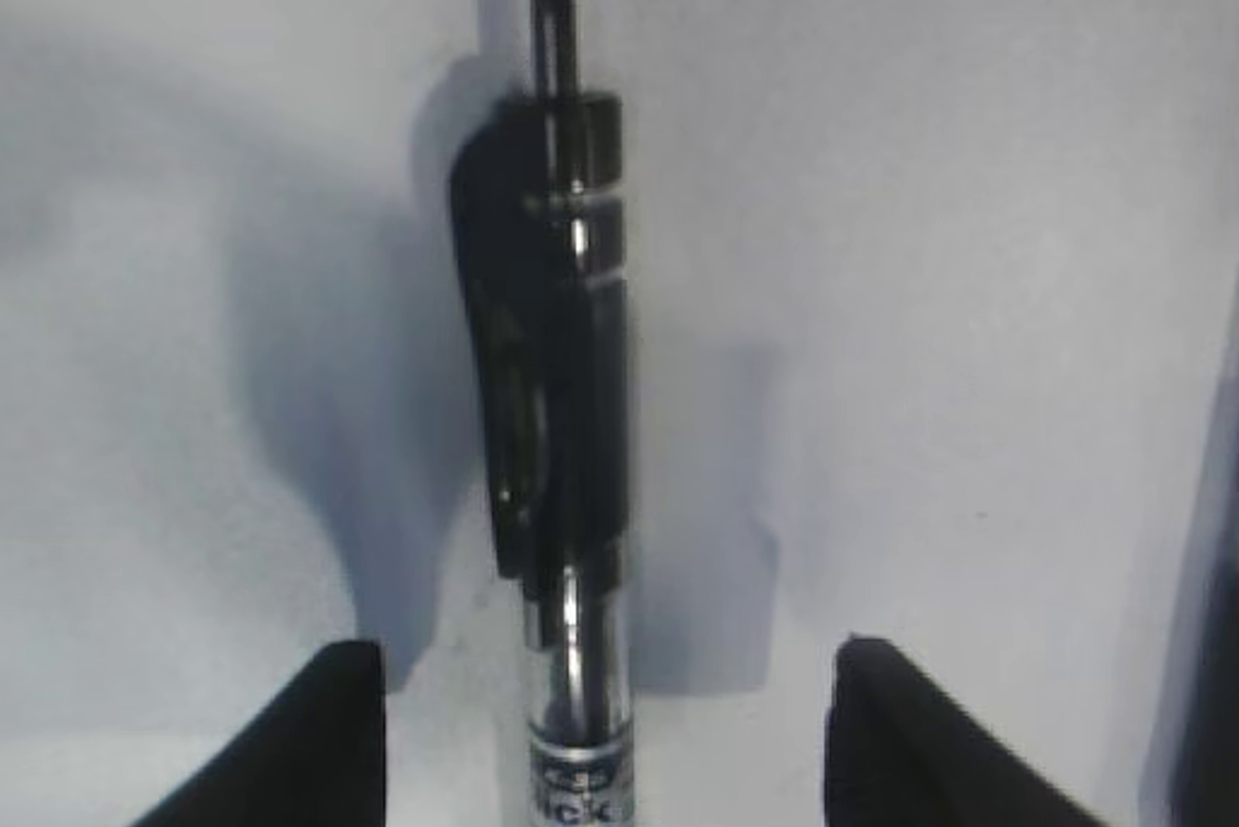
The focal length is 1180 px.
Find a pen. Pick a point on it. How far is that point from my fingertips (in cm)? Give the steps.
Where the fingertips would meet: at (606, 725), depth ≈ 12.0 cm
Pen: at (531, 182), depth ≈ 10.4 cm
Ahead = object depth - fingertip depth = 10.4 - 12.0 = -1.6 cm
Right of the fingertips ≈ -0.7 cm
Down from the fingertips ≈ -5.2 cm
Straight-line distance = √(ahead² + right² + down²) = √((-1.6)² + (-0.7)² + (-5.2)²) = 5.5 cm
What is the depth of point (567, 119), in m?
0.103
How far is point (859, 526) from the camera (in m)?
0.131
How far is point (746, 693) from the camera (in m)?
0.137
